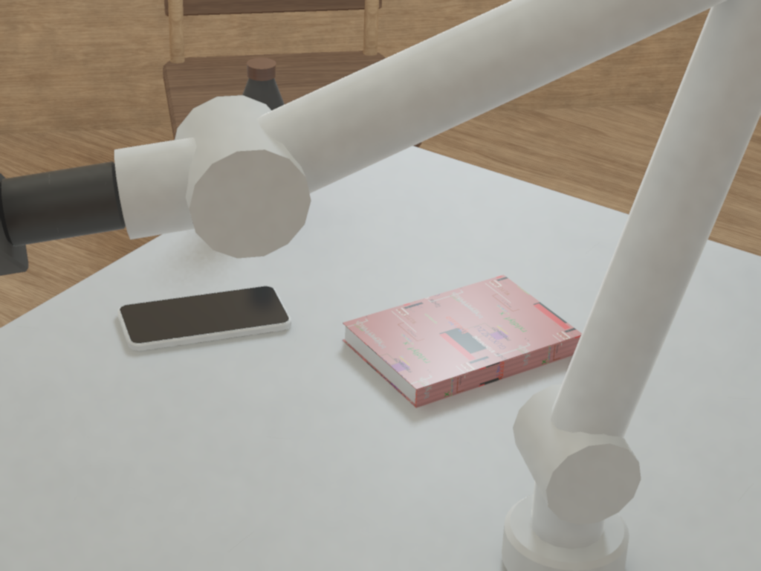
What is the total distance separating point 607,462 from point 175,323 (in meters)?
0.50

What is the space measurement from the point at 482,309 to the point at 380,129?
569 millimetres

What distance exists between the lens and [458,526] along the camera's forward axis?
124.2 centimetres

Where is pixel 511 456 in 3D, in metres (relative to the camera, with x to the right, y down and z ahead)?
(0.108, 0.142, 1.322)

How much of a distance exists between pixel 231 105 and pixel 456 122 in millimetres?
135

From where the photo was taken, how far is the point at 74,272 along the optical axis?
10.825 feet

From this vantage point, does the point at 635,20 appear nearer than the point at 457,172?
Yes

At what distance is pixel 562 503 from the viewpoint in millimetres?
1128

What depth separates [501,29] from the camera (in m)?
0.94

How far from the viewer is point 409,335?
144.3 centimetres

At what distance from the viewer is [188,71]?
10.042ft

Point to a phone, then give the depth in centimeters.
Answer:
(203,318), 147.7 centimeters

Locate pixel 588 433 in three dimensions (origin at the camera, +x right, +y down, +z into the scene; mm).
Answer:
(145, 104, 1120)

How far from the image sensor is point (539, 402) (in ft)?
3.81

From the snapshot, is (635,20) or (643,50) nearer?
(635,20)

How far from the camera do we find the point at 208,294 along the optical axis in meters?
1.52

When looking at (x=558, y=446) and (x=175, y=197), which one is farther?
(x=558, y=446)

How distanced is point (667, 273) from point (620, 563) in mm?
241
